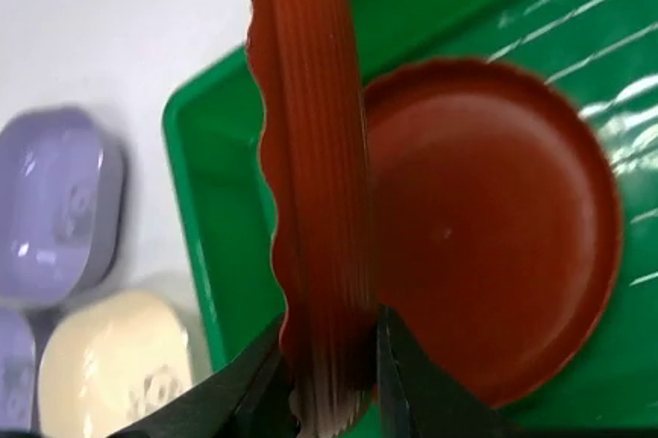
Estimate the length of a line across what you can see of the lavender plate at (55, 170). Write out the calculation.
Real size ≈ 14.5 cm
Opposite edges: (38, 306), (62, 108)
Size in pixels = √((62 − 38)² + (306 − 108)²) = 199 px
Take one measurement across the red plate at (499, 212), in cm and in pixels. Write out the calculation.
Real size ≈ 15.7 cm
Opposite edges: (485, 63), (513, 400)
Size in pixels = √((513 − 485)² + (400 − 63)²) = 338 px
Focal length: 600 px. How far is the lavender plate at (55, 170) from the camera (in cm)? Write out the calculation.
Distance from the camera = focal length × real size ÷ size in pixels = 600 × 14.5 ÷ 199 = 43.7 cm
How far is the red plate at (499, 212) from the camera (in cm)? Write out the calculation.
Distance from the camera = focal length × real size ÷ size in pixels = 600 × 15.7 ÷ 338 = 27.9 cm
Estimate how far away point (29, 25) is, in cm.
52.8
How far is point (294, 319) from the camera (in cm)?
11.2
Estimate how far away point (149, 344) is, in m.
0.401
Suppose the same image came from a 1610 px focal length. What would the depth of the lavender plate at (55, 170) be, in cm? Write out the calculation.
Distance from the camera = focal length × real size ÷ size in pixels = 1610 × 14.5 ÷ 199 = 117.3 cm
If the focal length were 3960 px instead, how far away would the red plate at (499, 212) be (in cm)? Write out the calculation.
Distance from the camera = focal length × real size ÷ size in pixels = 3960 × 15.7 ÷ 338 = 183.9 cm
